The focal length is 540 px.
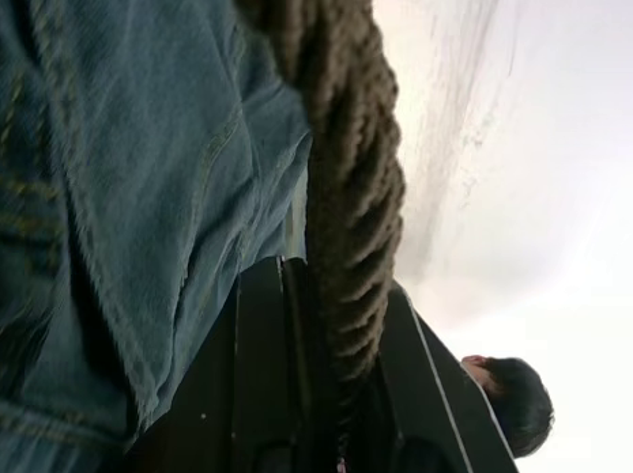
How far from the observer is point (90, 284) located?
0.113 metres

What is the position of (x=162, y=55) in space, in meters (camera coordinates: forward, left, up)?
(0.148, 0.043, 0.051)

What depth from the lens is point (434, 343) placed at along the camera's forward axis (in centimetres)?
7.2

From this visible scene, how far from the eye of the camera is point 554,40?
733mm

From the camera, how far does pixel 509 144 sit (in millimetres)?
859

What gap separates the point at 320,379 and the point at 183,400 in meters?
0.016

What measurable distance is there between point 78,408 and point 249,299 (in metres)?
0.059

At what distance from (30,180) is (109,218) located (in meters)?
0.029

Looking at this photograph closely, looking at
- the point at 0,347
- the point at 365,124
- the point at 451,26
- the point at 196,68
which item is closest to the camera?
the point at 365,124

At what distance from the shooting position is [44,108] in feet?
0.334

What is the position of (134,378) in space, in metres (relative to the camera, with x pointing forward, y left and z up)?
(0.128, 0.045, -0.035)

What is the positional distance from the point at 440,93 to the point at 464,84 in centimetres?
3.7

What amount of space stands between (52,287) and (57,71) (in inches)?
1.79

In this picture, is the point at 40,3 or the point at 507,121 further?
the point at 507,121

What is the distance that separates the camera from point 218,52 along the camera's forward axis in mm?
178

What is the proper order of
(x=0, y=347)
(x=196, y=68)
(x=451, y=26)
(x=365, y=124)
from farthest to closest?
(x=451, y=26) > (x=196, y=68) > (x=0, y=347) > (x=365, y=124)

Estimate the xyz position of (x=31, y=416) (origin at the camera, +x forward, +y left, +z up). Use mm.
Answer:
(94, 52, -33)

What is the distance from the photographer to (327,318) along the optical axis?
0.064 meters

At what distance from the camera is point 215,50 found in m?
0.176

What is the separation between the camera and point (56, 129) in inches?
4.11

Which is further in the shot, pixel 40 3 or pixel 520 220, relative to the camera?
pixel 520 220

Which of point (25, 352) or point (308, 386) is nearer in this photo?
point (308, 386)

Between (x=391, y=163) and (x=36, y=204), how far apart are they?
7.1cm
